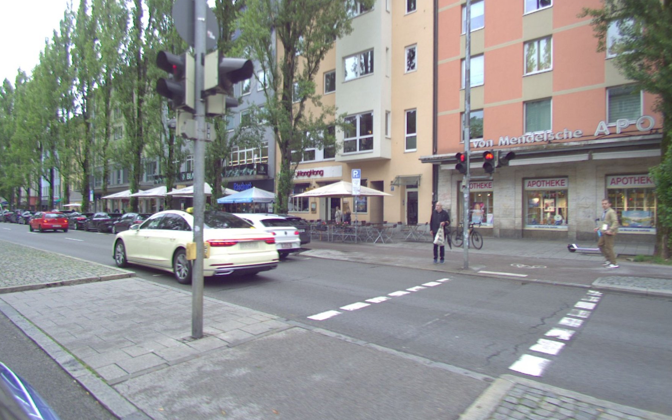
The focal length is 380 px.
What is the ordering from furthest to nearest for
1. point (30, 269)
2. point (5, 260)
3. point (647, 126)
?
point (647, 126) > point (5, 260) > point (30, 269)

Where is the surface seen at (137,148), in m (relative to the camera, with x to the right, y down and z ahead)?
(-18.23, -5.52, 34.06)

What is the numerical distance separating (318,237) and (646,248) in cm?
1196

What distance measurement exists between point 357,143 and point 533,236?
1114 centimetres

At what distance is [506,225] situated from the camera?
63.0ft

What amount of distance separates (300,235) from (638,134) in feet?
43.5

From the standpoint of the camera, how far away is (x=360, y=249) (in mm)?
15329

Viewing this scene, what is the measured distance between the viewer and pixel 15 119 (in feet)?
213

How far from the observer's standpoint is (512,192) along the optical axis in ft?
62.4

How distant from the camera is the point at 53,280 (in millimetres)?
7111

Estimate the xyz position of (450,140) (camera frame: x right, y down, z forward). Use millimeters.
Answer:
(6326, -3720, 21026)

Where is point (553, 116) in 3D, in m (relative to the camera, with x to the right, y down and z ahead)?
(10.06, -4.19, 17.72)

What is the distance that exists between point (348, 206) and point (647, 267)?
16109mm

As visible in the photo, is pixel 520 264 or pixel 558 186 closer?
pixel 520 264

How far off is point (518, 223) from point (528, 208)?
1303 mm

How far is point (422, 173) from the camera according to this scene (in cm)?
2226

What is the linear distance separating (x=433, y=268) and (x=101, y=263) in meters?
9.31

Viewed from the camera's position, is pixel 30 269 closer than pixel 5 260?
Yes

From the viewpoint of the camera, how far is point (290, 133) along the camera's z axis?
20.2 meters

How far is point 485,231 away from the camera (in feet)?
65.8

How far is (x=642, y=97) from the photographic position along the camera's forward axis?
1582cm

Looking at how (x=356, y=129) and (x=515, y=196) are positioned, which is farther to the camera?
(x=356, y=129)

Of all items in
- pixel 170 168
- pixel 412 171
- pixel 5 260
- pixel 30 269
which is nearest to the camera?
pixel 30 269
